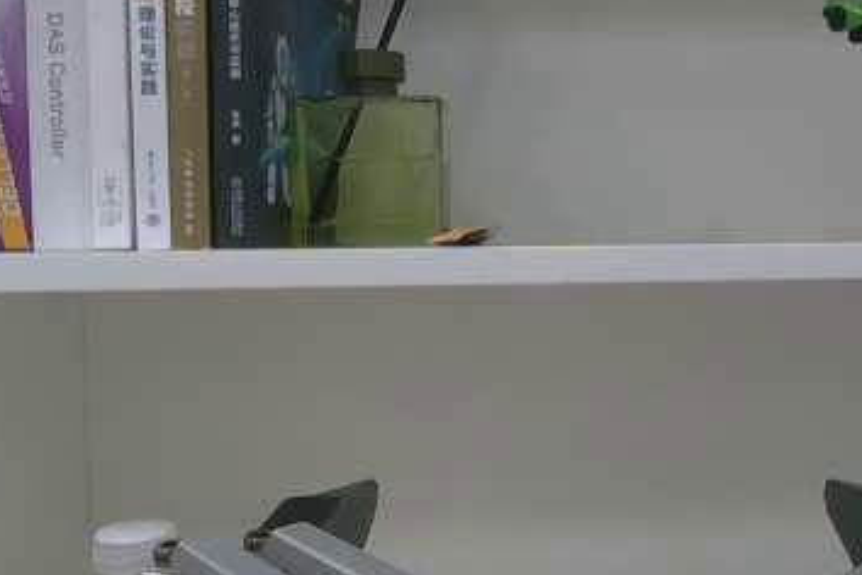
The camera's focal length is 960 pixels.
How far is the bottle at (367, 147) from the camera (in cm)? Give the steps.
True size ≈ 8.4 cm
Opposite edges: (298, 147), (441, 147)
Size in the image = 441 − 298 = 143 px
Distance = focal length × true size / size in the image = 960 × 8.4 / 143 = 56.4 cm
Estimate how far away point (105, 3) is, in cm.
48.7
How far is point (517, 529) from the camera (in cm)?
70.9
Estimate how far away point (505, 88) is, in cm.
69.5
